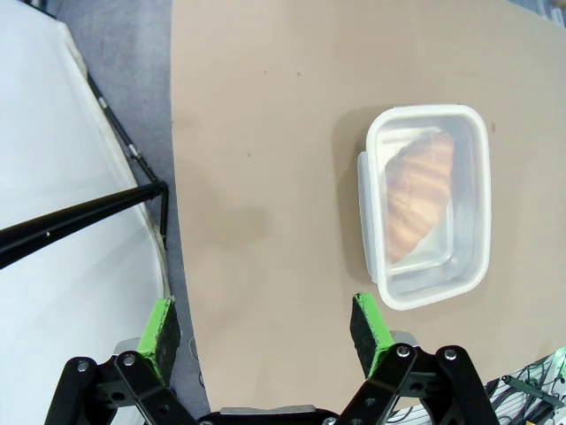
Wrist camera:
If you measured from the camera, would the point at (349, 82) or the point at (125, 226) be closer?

the point at (349, 82)

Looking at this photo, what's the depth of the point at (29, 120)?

66.8 cm

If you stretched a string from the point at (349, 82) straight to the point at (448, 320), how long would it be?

32.7 cm

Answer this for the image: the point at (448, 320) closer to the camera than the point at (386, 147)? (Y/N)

N

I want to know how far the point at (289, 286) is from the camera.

35.5 cm

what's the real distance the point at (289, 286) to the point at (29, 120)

83.4 cm

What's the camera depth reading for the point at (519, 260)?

36.5 cm

